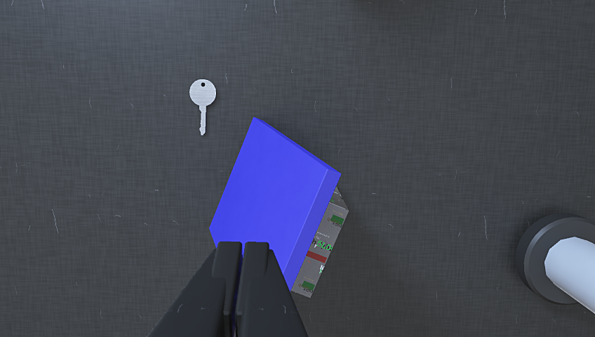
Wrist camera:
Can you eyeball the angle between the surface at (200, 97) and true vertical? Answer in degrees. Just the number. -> 90
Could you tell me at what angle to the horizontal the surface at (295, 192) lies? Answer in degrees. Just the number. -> 70
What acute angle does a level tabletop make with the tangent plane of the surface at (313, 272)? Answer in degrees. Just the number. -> 0
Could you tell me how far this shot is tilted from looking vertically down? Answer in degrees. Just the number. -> 9
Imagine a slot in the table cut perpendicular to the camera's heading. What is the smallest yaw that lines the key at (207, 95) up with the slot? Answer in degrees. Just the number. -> 76
